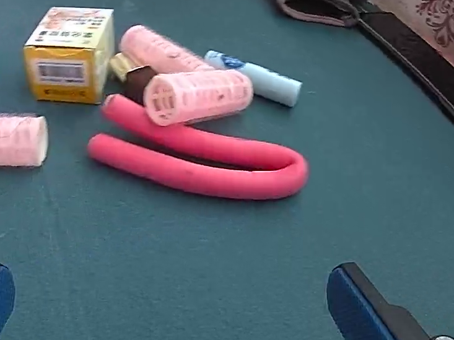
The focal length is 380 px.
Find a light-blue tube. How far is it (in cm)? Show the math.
Location: (254, 77)
Endpoints: (204, 59), (298, 96)
Size in pixels = √((298 - 204)² + (96 - 59)²) = 101 px
Real size ≈ 6.9 cm
Distance = focal length · real size / size in pixels = 380 · 6.9 / 101 = 26.0 cm
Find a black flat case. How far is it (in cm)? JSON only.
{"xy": [420, 65], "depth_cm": 29.8}
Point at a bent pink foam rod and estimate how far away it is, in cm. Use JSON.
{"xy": [199, 179], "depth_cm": 19.4}
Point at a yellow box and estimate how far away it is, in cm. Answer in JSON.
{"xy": [68, 57], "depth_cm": 21.3}
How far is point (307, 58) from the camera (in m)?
0.297
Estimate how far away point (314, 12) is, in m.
0.341
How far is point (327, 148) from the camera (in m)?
0.230
